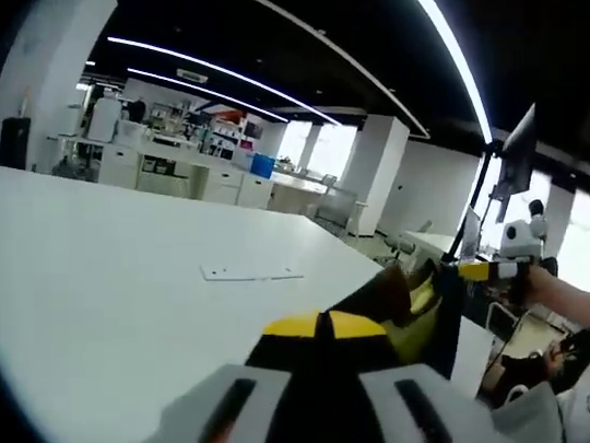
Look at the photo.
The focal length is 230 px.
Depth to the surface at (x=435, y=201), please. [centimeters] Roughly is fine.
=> 425 cm
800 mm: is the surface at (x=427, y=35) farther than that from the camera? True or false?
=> true
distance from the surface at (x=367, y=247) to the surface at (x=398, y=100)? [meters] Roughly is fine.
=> 2.70 m
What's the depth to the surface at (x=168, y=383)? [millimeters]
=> 221 mm
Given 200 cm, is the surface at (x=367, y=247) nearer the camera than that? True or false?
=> false
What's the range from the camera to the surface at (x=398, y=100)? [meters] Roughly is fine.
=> 3.27 m
